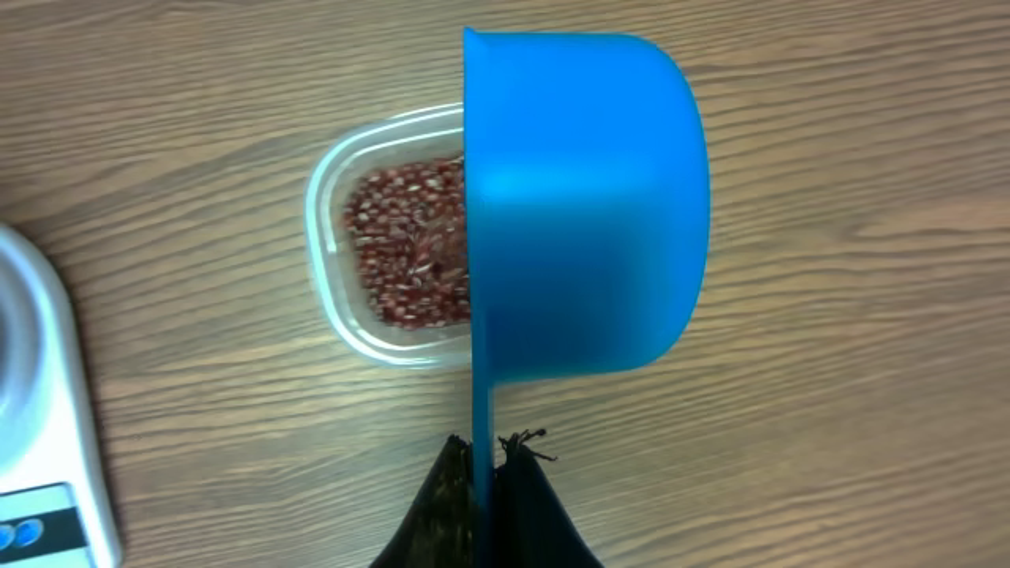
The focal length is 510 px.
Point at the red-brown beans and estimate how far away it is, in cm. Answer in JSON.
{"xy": [401, 251], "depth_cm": 25.9}
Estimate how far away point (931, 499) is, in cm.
33.9
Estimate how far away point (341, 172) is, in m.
0.235
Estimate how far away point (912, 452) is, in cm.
33.7
